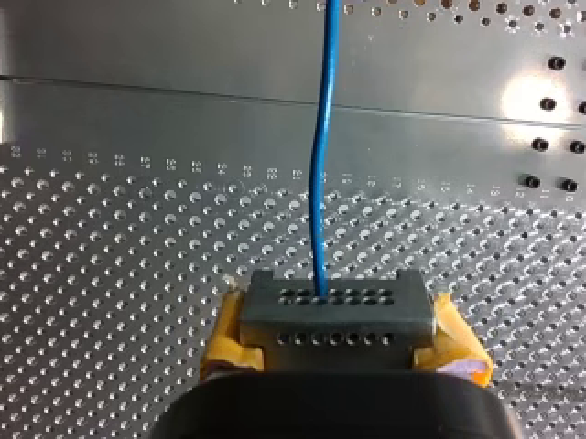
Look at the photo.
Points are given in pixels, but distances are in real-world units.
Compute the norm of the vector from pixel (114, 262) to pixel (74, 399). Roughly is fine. 14 centimeters
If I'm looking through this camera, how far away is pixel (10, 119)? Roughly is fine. 44 centimeters
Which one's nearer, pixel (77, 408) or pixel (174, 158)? pixel (174, 158)
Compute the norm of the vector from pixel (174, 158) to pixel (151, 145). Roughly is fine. 2 centimeters
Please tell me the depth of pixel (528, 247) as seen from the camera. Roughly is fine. 45 centimeters
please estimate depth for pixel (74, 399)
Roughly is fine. 51 centimeters
